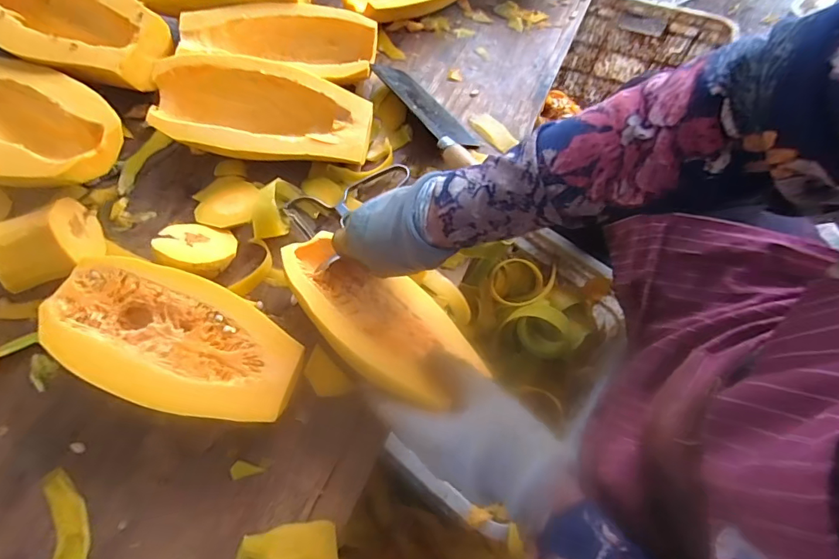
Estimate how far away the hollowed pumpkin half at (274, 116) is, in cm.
54.8
